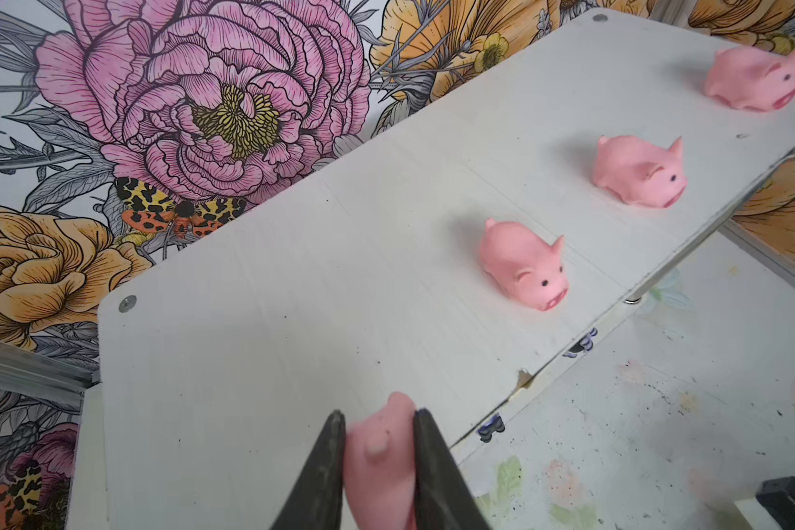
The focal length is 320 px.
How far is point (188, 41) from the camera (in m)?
0.34
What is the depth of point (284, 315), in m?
0.19
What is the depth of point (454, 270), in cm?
18.9
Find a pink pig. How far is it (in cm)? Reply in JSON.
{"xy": [381, 468], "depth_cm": 8.2}
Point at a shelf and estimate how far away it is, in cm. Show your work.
Pixel: (281, 295)
Edges: (105, 471), (727, 107)
Span in the image = √((727 − 105)² + (471 − 107)²) = 721 px
Actual span ≈ 42.6 cm
Distance = focal length × actual span ÷ span in the image = 320 × 42.6 ÷ 721 = 18.9 cm
